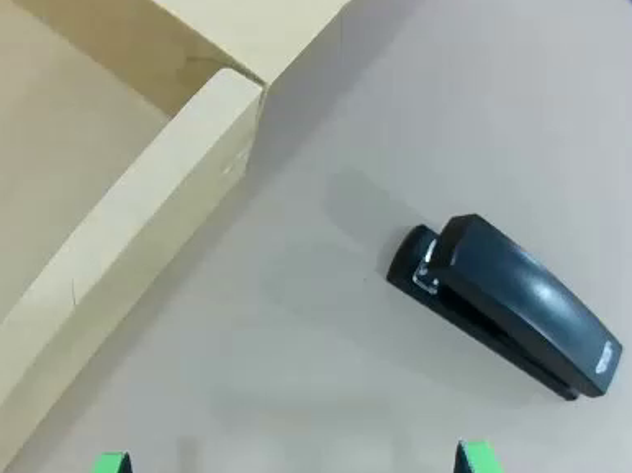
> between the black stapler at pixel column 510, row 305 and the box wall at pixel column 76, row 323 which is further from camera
The black stapler.
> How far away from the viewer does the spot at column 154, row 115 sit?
Roughly 278 millimeters.
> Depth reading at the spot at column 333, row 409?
Roughly 260 millimeters.
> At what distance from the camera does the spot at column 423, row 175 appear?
Roughly 296 millimeters.
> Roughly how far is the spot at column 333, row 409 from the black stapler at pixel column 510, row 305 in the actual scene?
Roughly 91 millimeters.
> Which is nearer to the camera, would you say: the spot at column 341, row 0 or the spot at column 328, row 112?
The spot at column 341, row 0.
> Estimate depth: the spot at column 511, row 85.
Roughly 323 millimeters.
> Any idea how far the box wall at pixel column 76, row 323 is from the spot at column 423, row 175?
Roughly 184 millimeters.
